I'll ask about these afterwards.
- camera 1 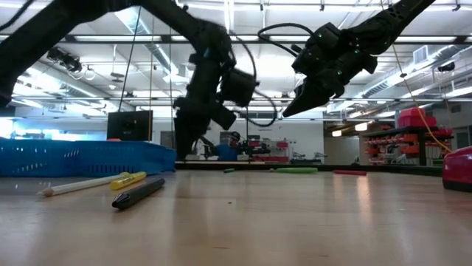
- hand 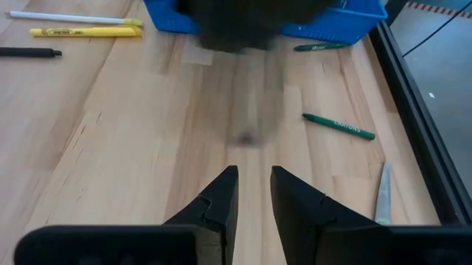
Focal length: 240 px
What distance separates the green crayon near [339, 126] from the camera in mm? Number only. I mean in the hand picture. 286
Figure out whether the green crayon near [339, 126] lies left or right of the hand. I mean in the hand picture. right
